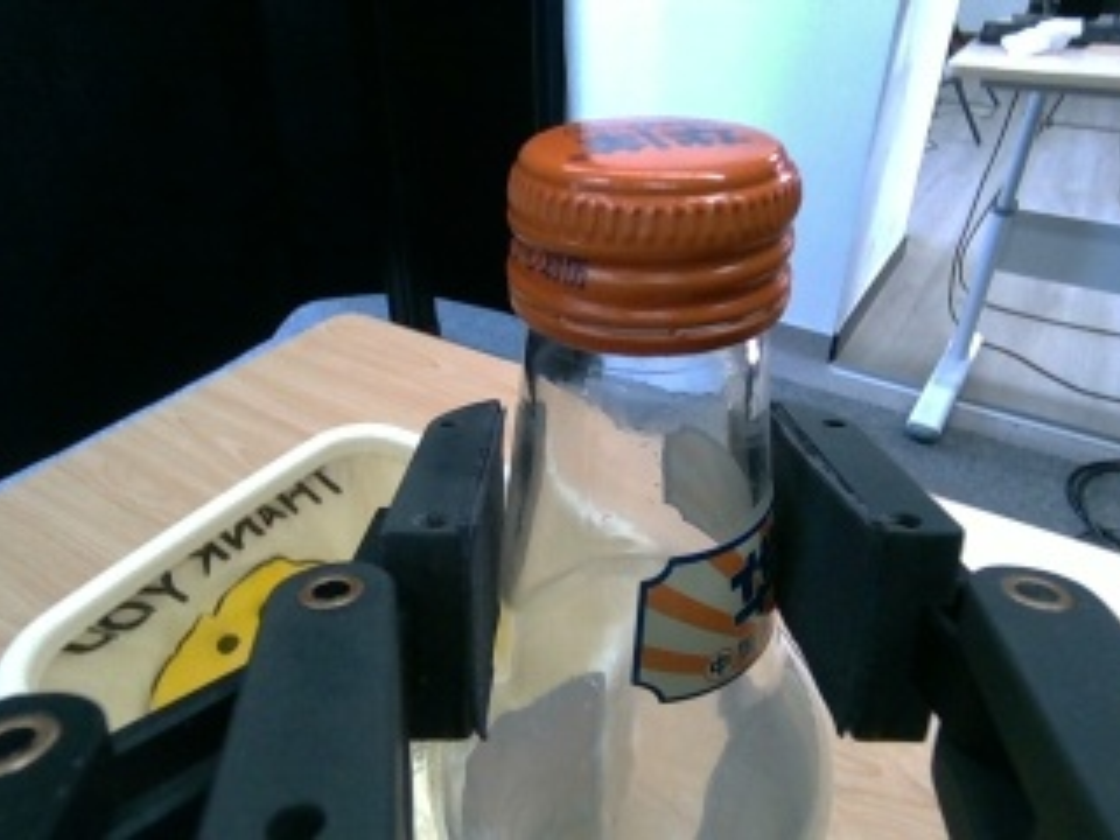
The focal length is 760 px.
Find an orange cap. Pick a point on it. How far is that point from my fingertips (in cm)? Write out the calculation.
Where the fingertips would meet: at (629, 463), depth ~ 11.2 cm
Orange cap: at (656, 201), depth ~ 6.7 cm
Forward = object depth - fingertip depth = 6.7 - 11.2 = -4.5 cm
Right of the fingertips ~ -0.1 cm
Down from the fingertips ~ -2.6 cm
Total distance = sqrt(forward**2 + right**2 + down**2) = sqrt((-4.5)**2 + (-0.1)**2 + (-2.6)**2) = 5.2 cm
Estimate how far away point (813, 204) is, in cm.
171.5
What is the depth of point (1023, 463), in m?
1.542
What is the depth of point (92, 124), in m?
1.161
